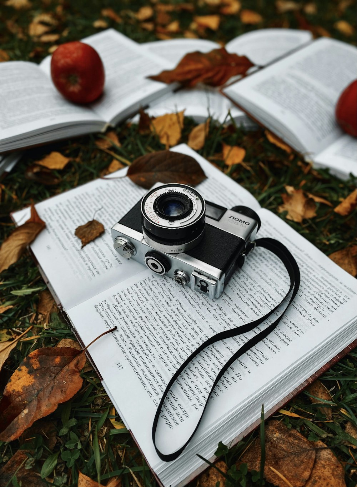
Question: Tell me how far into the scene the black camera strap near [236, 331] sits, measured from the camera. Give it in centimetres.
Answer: The depth is 41.4 centimetres.

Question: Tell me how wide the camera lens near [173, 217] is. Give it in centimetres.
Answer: The camera lens near [173, 217]: about 5.5 centimetres.

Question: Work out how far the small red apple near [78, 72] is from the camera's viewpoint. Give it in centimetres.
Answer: It's 57.1 centimetres away.

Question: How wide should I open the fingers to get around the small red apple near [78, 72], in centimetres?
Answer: 7.0 centimetres, roughly.

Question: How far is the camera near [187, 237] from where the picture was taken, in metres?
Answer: Maybe 0.404 metres.

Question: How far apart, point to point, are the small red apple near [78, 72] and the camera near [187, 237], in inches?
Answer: Roughly 10.9 inches in a straight line.

